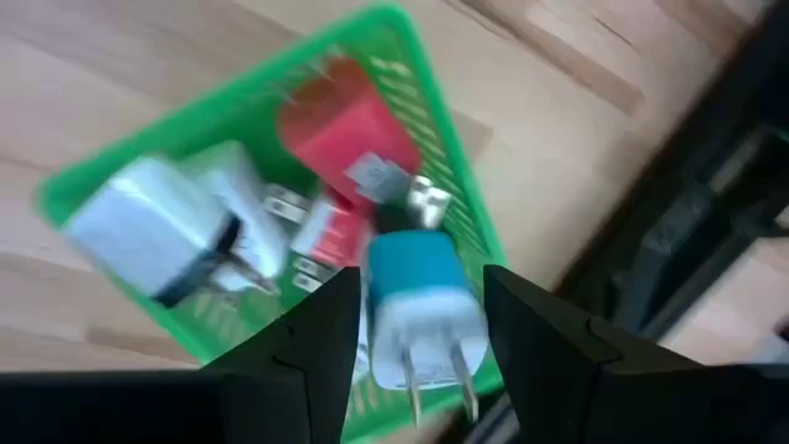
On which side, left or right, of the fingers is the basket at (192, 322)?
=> left
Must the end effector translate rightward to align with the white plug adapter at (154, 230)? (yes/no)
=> No
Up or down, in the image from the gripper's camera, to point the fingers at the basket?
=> down
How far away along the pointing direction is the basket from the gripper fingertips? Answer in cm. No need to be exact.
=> 2
